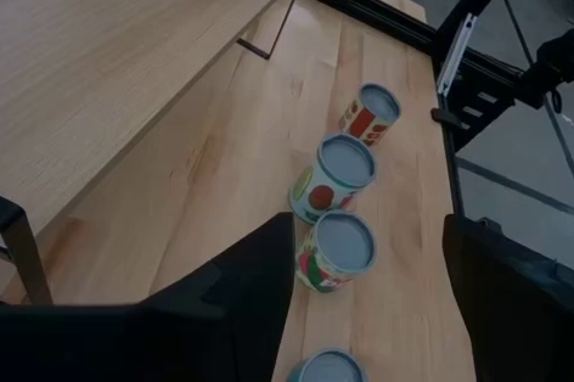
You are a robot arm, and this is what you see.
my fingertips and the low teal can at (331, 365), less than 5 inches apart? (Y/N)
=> N.
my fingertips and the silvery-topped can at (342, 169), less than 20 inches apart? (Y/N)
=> Y.
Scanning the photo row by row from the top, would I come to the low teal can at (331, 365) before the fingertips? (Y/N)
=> N.
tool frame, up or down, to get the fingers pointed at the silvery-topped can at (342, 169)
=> Down.
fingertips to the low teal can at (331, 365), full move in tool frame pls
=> Left: 0.7 inches; down: 8.3 inches; forward: 6.0 inches.
